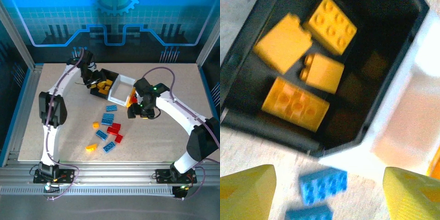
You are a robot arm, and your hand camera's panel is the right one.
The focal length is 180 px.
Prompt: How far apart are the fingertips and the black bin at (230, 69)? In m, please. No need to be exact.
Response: 0.08 metres

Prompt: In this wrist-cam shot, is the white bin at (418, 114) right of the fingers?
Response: yes

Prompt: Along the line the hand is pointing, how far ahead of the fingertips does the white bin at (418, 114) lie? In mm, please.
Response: 152 millimetres

